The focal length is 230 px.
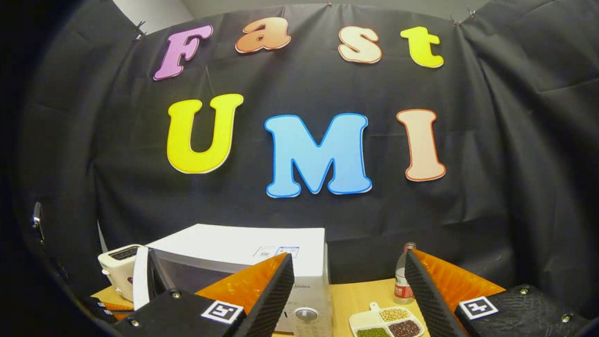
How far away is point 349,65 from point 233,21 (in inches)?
24.57

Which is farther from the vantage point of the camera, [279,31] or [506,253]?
[279,31]

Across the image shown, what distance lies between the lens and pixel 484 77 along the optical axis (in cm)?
61.4

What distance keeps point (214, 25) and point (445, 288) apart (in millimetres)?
1211

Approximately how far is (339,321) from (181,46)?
4.286 feet

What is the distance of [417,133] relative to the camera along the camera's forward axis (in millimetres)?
694

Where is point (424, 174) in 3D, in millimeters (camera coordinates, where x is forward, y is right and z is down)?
(675, 430, 26)

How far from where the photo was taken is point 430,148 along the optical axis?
0.68 m

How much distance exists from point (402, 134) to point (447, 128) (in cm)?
19.7

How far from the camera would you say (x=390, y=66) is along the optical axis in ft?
2.40

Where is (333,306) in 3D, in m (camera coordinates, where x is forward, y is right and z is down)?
(0.506, 0.071, 0.440)

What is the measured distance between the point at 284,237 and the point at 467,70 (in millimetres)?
1024

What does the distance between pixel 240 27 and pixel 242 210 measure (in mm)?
873

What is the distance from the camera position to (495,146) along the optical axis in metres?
0.59

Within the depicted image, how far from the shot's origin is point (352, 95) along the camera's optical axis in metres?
0.73

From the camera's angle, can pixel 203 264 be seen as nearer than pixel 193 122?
Yes

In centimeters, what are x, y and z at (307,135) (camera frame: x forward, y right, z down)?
(72.2, 2.4, -12.5)

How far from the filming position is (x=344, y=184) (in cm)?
70.0

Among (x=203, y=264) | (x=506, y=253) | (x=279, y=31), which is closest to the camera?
(x=203, y=264)

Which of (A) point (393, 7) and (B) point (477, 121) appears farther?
(A) point (393, 7)

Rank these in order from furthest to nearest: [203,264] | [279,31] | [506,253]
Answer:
[279,31] → [506,253] → [203,264]

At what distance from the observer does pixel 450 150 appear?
2.201 ft

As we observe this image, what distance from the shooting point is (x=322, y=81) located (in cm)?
73.9
